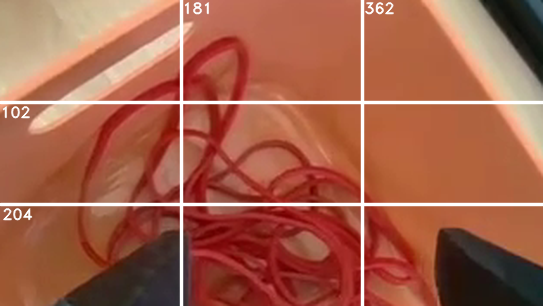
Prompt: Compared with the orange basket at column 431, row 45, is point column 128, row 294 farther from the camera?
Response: no

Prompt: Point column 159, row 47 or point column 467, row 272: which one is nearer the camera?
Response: Point column 467, row 272.

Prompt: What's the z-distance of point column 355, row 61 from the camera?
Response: Roughly 6.8 inches from the viewpoint.

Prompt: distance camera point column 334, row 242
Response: It's roughly 7.9 inches from the lens.

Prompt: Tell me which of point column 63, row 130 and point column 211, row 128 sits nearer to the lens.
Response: That's point column 63, row 130.

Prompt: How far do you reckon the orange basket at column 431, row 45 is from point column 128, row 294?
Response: Roughly 4.2 inches.

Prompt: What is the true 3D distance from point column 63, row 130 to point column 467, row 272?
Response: My estimate is 4.1 inches.

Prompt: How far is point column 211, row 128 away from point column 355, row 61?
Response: Around 2.2 inches, point to point.

